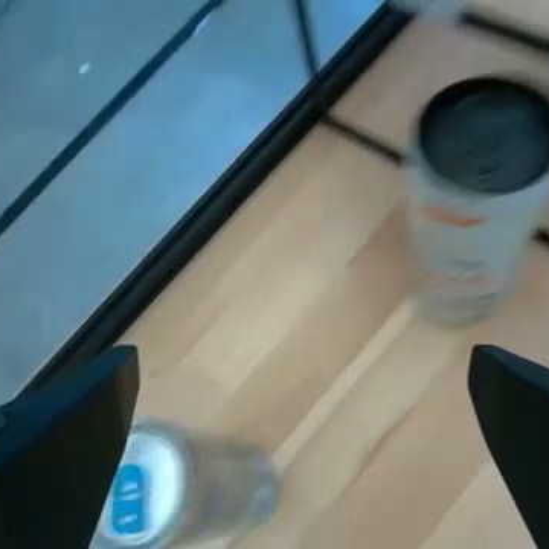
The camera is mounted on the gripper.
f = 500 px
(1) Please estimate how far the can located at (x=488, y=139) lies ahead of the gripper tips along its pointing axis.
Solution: Roughly 9.0 centimeters ahead of the tips.
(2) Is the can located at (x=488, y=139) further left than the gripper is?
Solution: nope
